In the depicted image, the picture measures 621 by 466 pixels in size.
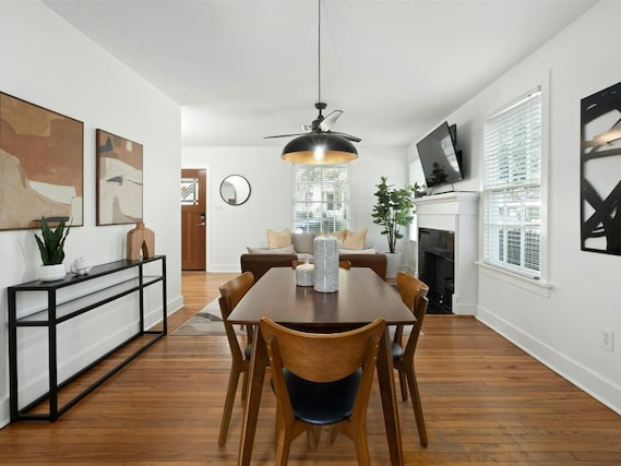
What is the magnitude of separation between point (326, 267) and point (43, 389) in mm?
1909

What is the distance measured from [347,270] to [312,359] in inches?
61.8

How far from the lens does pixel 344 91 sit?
3.78 metres

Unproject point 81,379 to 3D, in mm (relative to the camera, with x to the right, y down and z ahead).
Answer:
(-1575, 1006, 2523)

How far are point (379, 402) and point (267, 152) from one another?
5547mm

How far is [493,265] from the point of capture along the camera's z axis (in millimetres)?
3557

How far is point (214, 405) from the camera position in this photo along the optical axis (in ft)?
7.10

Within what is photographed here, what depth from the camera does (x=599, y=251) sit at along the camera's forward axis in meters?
2.20

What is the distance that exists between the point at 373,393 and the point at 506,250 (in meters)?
2.03

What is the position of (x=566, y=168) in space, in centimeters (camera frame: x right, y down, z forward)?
(179, -45, 250)

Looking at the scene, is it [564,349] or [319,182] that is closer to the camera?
[564,349]

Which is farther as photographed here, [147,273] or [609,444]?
[147,273]

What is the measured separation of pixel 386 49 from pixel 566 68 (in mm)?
1267

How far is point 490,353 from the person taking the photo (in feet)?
9.62

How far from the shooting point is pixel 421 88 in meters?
3.75

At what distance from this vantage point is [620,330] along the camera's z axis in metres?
2.07

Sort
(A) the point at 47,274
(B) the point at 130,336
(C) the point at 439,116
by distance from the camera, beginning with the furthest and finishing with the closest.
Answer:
(C) the point at 439,116 > (B) the point at 130,336 > (A) the point at 47,274

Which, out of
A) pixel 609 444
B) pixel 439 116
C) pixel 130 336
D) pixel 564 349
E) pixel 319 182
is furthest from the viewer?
pixel 319 182

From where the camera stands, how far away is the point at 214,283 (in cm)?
595

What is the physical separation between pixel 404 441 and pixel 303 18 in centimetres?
260

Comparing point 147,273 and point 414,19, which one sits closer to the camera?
point 414,19

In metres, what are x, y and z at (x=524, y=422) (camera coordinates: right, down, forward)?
(1.16, 1.03, 1.95)

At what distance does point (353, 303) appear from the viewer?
1702 millimetres
